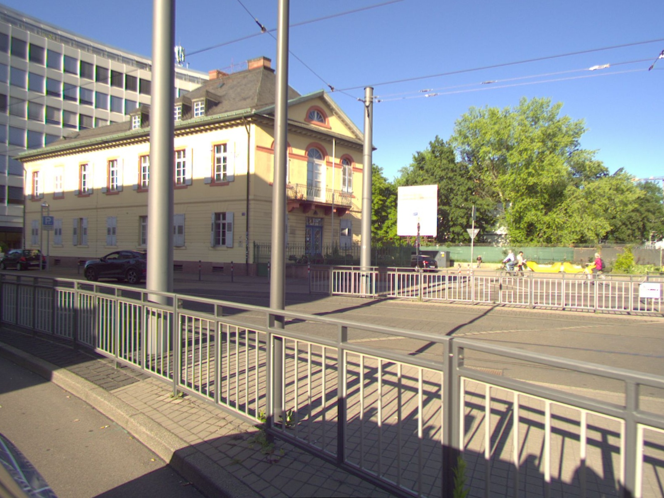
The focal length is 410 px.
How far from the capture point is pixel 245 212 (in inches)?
941

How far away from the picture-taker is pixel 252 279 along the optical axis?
23.5 m

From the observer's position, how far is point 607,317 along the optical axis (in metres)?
9.71

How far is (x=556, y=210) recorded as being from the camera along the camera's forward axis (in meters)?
53.1

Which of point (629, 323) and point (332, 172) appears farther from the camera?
point (332, 172)

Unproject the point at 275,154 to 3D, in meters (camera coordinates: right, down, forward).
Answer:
(-0.43, -0.70, 3.14)

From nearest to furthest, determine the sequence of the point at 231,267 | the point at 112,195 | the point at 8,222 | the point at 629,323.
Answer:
the point at 629,323, the point at 231,267, the point at 112,195, the point at 8,222

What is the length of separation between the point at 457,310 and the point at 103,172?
29.1m

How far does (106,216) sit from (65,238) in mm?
5431

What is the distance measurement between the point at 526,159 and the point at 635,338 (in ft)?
150

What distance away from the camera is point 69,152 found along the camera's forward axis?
3216cm

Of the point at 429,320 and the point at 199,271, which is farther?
the point at 199,271

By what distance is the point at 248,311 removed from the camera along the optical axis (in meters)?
10.2

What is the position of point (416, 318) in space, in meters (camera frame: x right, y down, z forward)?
(1.93, 1.53, 9.35)

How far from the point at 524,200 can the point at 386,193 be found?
26326mm

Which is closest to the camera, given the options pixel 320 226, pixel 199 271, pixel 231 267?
pixel 231 267

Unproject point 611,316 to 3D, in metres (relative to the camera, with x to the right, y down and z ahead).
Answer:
(6.69, 1.57, 9.82)

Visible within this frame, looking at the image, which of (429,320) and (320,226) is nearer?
(429,320)

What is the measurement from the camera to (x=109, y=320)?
880 cm

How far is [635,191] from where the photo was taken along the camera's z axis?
4977cm

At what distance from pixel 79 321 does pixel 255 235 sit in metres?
15.4

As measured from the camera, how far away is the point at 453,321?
9063mm

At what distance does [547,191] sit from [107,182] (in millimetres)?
49634
